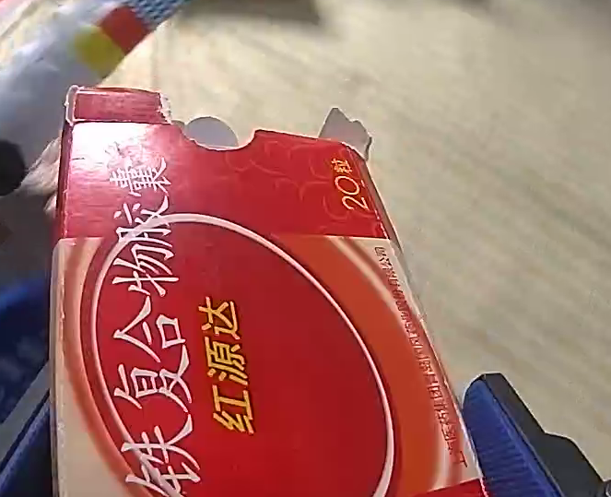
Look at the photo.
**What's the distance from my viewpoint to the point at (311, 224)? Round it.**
About 13 cm.

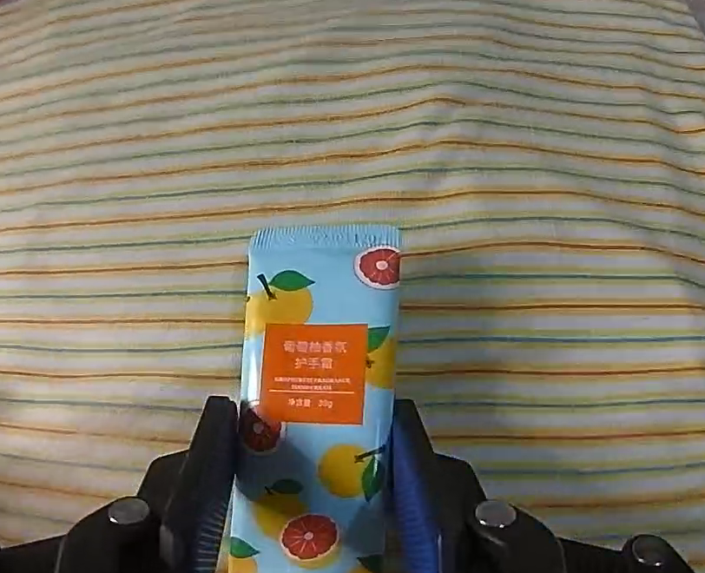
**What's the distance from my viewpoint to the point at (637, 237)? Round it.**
About 15 cm.

